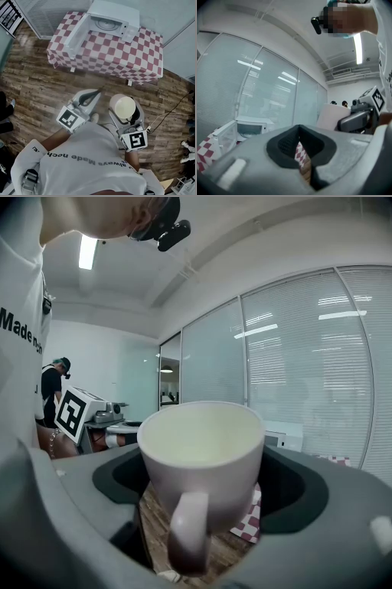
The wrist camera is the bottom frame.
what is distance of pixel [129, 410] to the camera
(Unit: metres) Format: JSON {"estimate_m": 2.368}
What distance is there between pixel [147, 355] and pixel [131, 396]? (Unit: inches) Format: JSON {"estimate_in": 40.1}
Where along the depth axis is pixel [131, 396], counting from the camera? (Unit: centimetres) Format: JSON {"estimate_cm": 240.3}
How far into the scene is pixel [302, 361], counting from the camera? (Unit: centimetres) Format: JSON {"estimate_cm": 69.9}
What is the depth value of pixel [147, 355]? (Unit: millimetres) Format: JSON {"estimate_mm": 2584}
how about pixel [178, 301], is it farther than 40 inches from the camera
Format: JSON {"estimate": true}
